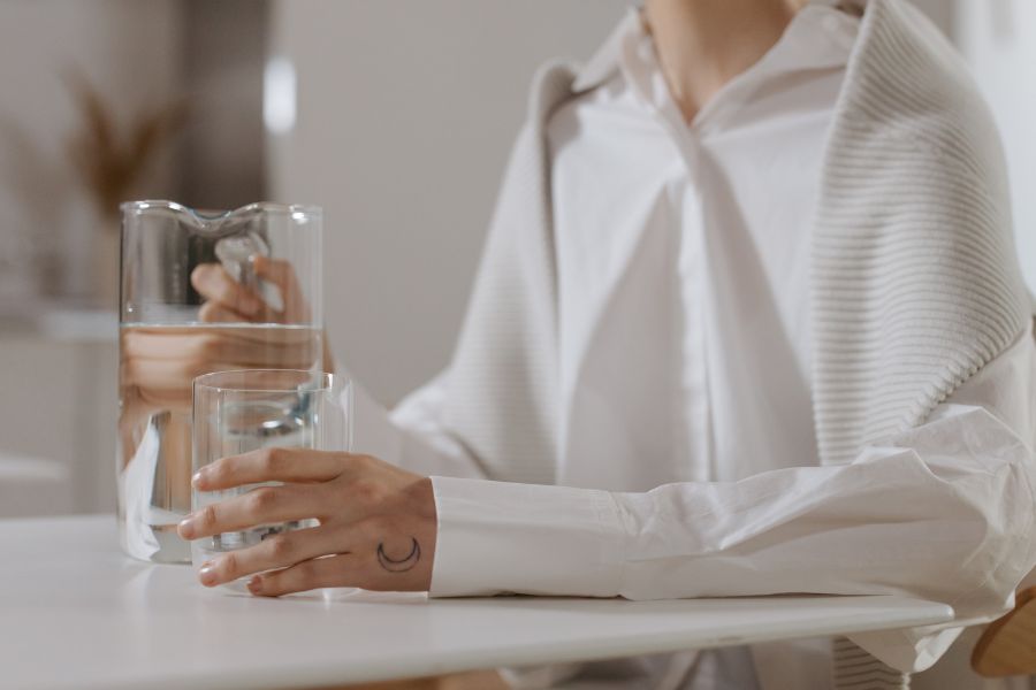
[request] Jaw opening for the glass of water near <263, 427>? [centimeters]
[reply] 11.0 cm
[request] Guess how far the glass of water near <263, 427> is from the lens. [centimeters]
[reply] 112.4 cm
